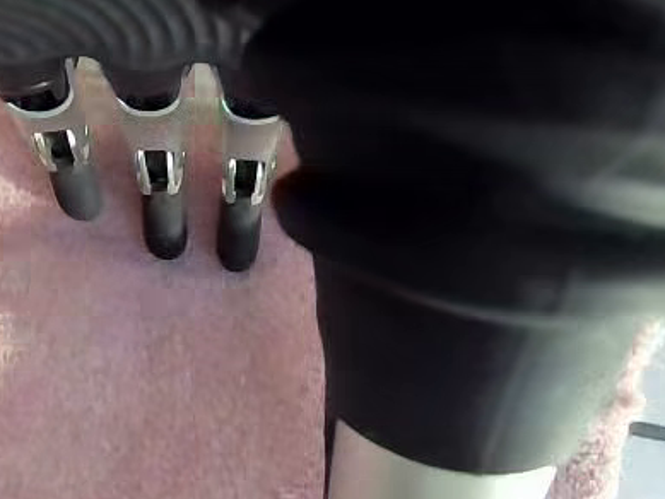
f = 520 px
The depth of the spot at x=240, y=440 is 0.16 meters.
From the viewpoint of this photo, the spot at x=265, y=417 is 0.17 meters away.
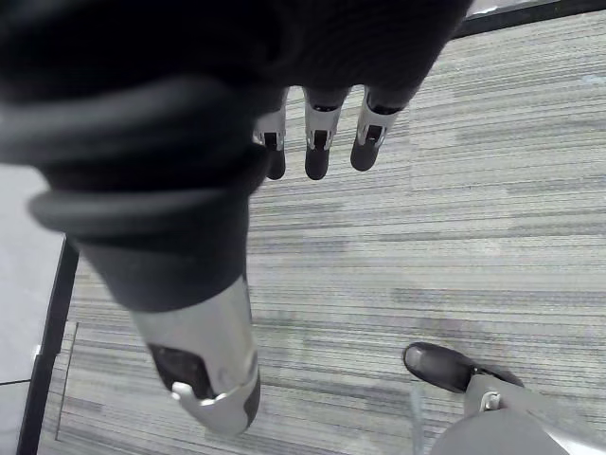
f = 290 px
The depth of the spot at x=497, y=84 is 0.63 meters.
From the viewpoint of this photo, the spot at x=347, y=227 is 0.67 meters away.
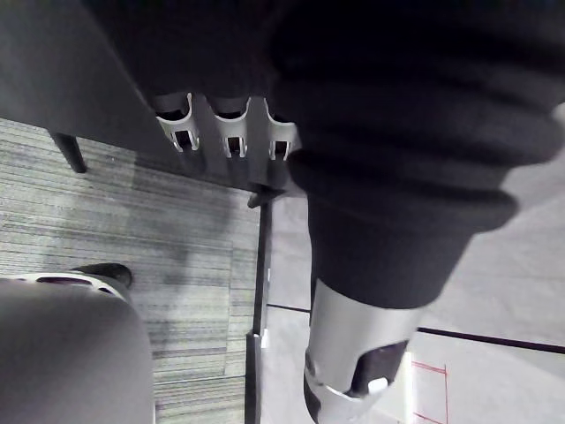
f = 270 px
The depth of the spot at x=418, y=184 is 0.05 meters.
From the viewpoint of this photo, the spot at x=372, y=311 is 0.08 meters away.
